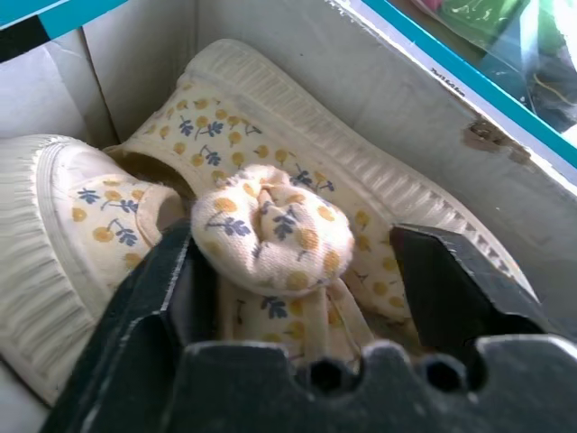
I'd like the distance from the camera to the bow near (272, 230). Use millimetres. Format: JSON
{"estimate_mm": 79}
Work out how far pixel (333, 152) is from the bow near (272, 230). Use millimetres. Format: JSON
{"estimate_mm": 53}
What is the depth value of pixel (202, 225), in millimetres? Format: JSON
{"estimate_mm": 74}
I want to know how far pixel (399, 125) is from the camera. Use millimetres. Format: JSON
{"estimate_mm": 122}
Please compare pixel (83, 120) and pixel (438, 85) and say which is nearer to the camera. Format: JSON
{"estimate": "pixel (438, 85)"}
Depth estimate for pixel (333, 152), please. Use millimetres. Format: JSON
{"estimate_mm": 121}
How far away does pixel (357, 173) sit from the point where this was shot, in millimetres? Format: JSON
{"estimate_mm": 117}
